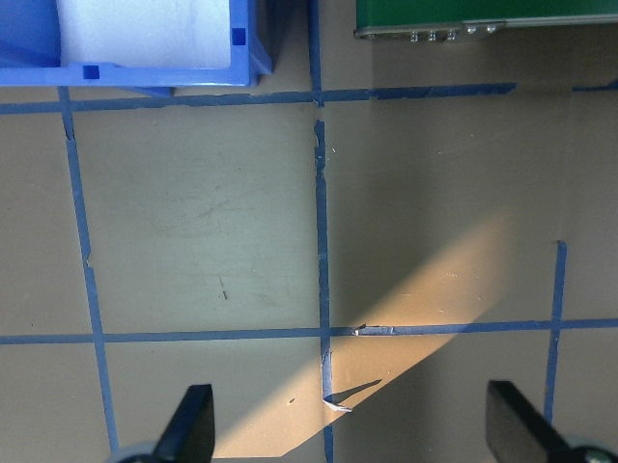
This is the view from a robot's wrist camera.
<question>How far from the spot at pixel (44, 217) is the spot at pixel (443, 51)?
A) 420 millimetres B) 292 millimetres C) 602 millimetres D) 204 millimetres</question>
<answer>A</answer>
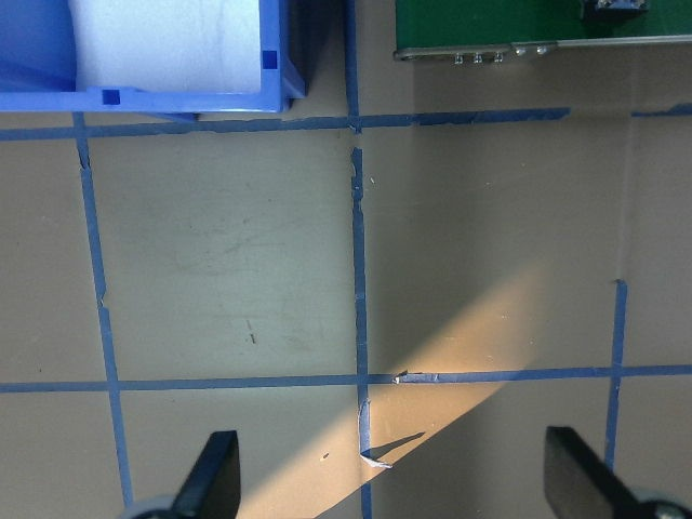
<question>How far from the spot at pixel (617, 196) is the spot at pixel (629, 84)?
A) 187 millimetres B) 48 millimetres C) 94 millimetres D) 24 millimetres</question>
<answer>C</answer>
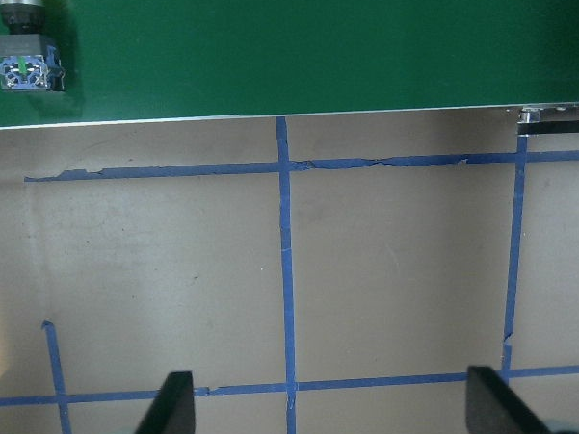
<question>How far from the spot at pixel (329, 132) is the spot at pixel (520, 433)?
A) 351 millimetres B) 539 millimetres C) 828 millimetres D) 228 millimetres</question>
<answer>A</answer>
